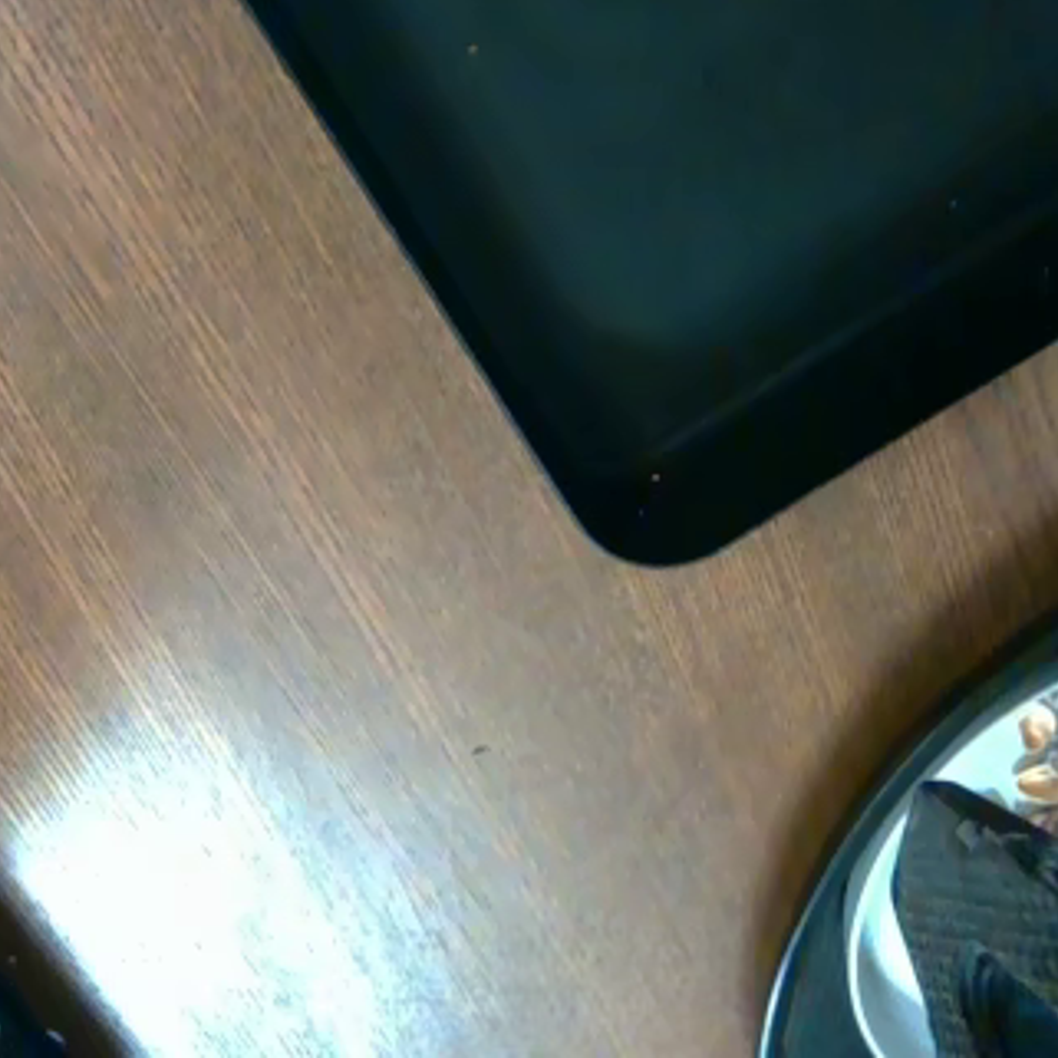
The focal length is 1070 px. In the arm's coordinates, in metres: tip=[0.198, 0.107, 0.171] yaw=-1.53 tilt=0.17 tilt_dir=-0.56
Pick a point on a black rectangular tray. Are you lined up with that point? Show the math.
Black rectangular tray: pixel (749, 136)
Going straight down, the gripper lands at: (315, 378)
Gap right in the picture ≈ 0.107 m
Gap up in the picture ≈ 0.060 m
Picture right, in the arm's axes = (cos(yaw), sin(yaw)) = (cos(-1.53), sin(-1.53)) = (0.041, -0.999)
Picture up, in the arm's axes = (-sin(yaw), cos(yaw)) = (0.999, 0.041)
Move = gap right * picture right + gap up * picture up = 0.107 * (0.041, -0.999) + 0.060 * (0.999, 0.041) = (0.064, -0.104) m
Target = tip + move = (0.198, 0.107) + (0.064, -0.104) = (0.262, 0.003) m
Length of the move = sqrt(0.064^2 + (-0.104)^2) = 0.122 m
Lined up (within 0.02 m)? 0.122 >= 0.02, so no
